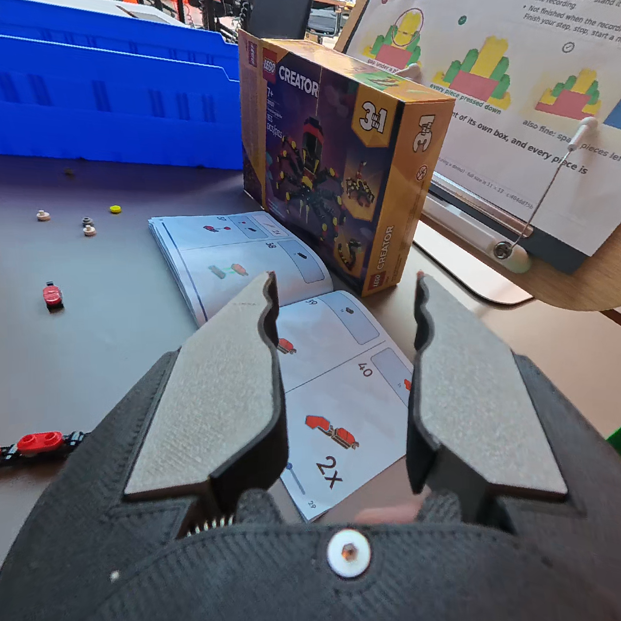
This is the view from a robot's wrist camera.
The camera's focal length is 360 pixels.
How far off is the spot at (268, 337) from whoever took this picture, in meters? 0.108 meters
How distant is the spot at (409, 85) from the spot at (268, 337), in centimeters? 19.3 centimeters
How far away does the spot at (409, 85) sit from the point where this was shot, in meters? 0.212 meters
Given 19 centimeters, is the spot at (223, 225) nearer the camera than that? No
